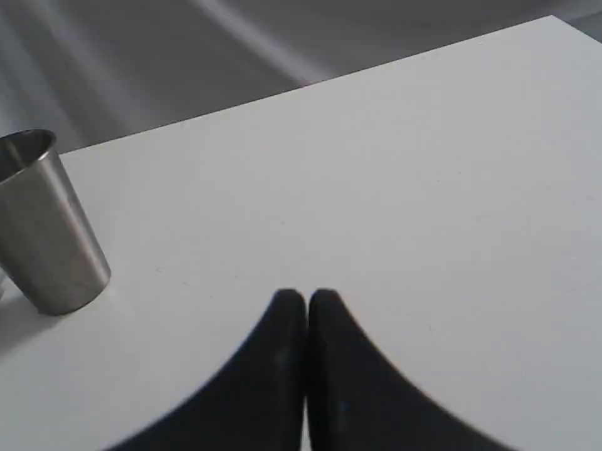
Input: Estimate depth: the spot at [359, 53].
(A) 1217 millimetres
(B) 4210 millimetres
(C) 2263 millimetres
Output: A
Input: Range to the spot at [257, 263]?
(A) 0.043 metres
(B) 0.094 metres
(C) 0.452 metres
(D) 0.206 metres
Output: C
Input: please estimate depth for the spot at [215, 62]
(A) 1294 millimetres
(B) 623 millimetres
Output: A
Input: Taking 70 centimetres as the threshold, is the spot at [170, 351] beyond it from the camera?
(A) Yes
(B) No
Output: B
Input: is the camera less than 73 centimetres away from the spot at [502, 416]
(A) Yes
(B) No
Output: A
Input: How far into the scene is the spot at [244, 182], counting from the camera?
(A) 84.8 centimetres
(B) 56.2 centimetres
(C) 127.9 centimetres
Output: B
